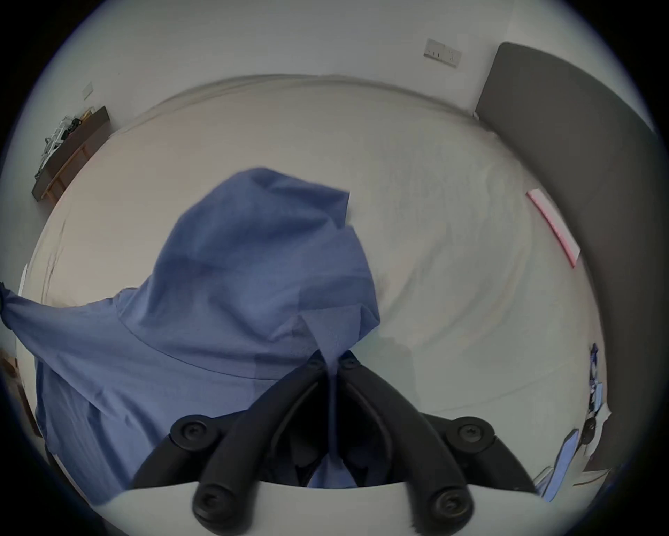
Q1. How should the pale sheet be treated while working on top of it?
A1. Avoid dragging or bunching it up.

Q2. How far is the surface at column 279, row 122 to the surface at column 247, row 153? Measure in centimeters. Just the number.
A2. 11.8

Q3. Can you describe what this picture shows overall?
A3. A black two-fingered gripper is holding part of a blue garment over a wide, pale cloth-covered surface. A grey padded panel stands along the right side, and a plain light wall is behind. A few small items lie near the right edge, and a brown piece of furniture with things on it is at the far left.

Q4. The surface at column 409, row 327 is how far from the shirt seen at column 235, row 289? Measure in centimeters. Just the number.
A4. 13.6

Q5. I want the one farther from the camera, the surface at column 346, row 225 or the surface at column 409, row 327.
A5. surface at column 346, row 225

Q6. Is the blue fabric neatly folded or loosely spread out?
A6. Loosely spread out and rumpled.

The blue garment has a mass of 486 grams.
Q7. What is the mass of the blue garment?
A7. The blue garment has a mass of 486 grams.

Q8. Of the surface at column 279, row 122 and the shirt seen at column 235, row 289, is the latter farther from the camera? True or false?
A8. false

